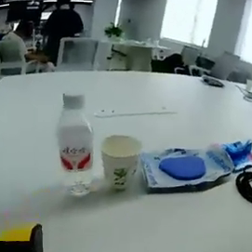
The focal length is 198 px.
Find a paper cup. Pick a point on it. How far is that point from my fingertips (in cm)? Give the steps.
Where the fingertips would meet: pixel (143, 218), depth ≈ 12.4 cm
Paper cup: pixel (120, 163), depth ≈ 31.2 cm
Ahead = object depth - fingertip depth = 31.2 - 12.4 = 18.8 cm
Right of the fingertips ≈ -4.1 cm
Down from the fingertips ≈ -1.8 cm
Total distance = √(ahead² + right² + down²) = √(18.8² + (-4.1)² + (-1.8)²) = 19.3 cm
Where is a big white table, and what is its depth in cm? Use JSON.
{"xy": [137, 220], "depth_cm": 30.1}
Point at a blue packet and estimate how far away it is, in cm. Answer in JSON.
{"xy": [237, 151], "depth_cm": 48.9}
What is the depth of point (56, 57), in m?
2.034
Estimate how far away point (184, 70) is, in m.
2.602
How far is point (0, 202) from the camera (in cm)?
26.2
